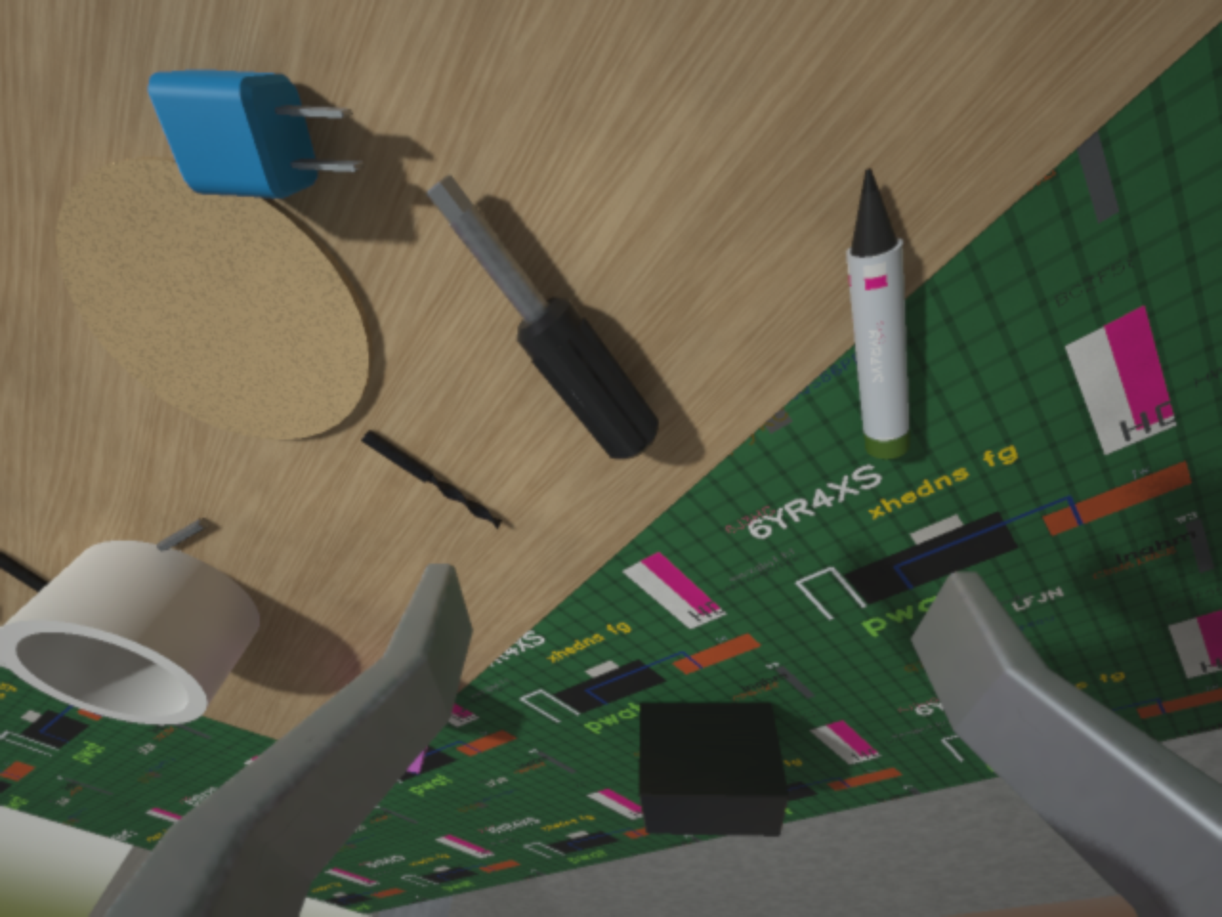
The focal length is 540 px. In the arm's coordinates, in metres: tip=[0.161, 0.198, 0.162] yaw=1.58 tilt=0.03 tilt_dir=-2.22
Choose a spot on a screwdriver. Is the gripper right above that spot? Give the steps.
Screwdriver: at (556, 337)
Spot straight below the gripper: (672, 349)
Error right in the image ~ -0.038 m
Error up in the image ~ 0.014 m
Image right, in the arm's axes = (cos(yaw), sin(yaw)) = (cos(1.58), sin(1.58)) = (-0.009, 1.000)
Image up, in the arm's axes = (-sin(yaw), cos(yaw)) = (-1.000, -0.009)
Move = error right * image right + error up * image up = -0.038 * (-0.009, 1.000) + 0.014 * (-1.000, -0.009) = (-0.014, -0.038) m
New position = tip + move = (0.161, 0.198) + (-0.014, -0.038) = (0.147, 0.160) m
Distance to move = sqrt((-0.014)**2 + (-0.038)**2) = 0.040 m
Lined up (within 0.02 m)? 0.040 >= 0.02, so no
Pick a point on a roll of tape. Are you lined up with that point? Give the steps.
Roll of tape: at (140, 616)
Spot straight below the gripper: (672, 349)
Error right in the image ~ -0.241 m
Error up in the image ~ -0.123 m
Image right, in the arm's axes = (cos(yaw), sin(yaw)) = (cos(1.58), sin(1.58)) = (-0.009, 1.000)
Image up, in the arm's axes = (-sin(yaw), cos(yaw)) = (-1.000, -0.009)
Move = error right * image right + error up * image up = -0.241 * (-0.009, 1.000) + (-0.123) * (-1.000, -0.009) = (0.125, -0.240) m
New position = tip + move = (0.161, 0.198) + (0.125, -0.240) = (0.286, -0.042) m
Distance to move = sqrt(0.125**2 + (-0.240)**2) = 0.271 m
Lined up (within 0.02 m)? 0.271 >= 0.02, so no
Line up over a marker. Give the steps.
Marker: at (879, 325)
Spot straight below the gripper: (672, 349)
Error right in the image ~ 0.063 m
Error up in the image ~ 0.017 m
Image right, in the arm's axes = (cos(yaw), sin(yaw)) = (cos(1.58), sin(1.58)) = (-0.009, 1.000)
Image up, in the arm's axes = (-sin(yaw), cos(yaw)) = (-1.000, -0.009)
Move = error right * image right + error up * image up = 0.063 * (-0.009, 1.000) + 0.017 * (-1.000, -0.009) = (-0.018, 0.063) m
New position = tip + move = (0.161, 0.198) + (-0.018, 0.063) = (0.143, 0.261) m
Distance to move = sqrt((-0.018)**2 + 0.063**2) = 0.066 m
Lined up already (within 0.02 m)? 0.066 >= 0.02, so no
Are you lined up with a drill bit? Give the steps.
Drill bit: at (424, 474)
Spot straight below the gripper: (672, 349)
Error right in the image ~ -0.103 m
Error up in the image ~ -0.058 m
Image right, in the arm's axes = (cos(yaw), sin(yaw)) = (cos(1.58), sin(1.58)) = (-0.009, 1.000)
Image up, in the arm's axes = (-sin(yaw), cos(yaw)) = (-1.000, -0.009)
Move = error right * image right + error up * image up = -0.103 * (-0.009, 1.000) + (-0.058) * (-1.000, -0.009) = (0.059, -0.102) m
New position = tip + move = (0.161, 0.198) + (0.059, -0.102) = (0.220, 0.096) m
Distance to move = sqrt(0.059**2 + (-0.102)**2) = 0.118 m
Lined up (within 0.02 m)? 0.118 >= 0.02, so no
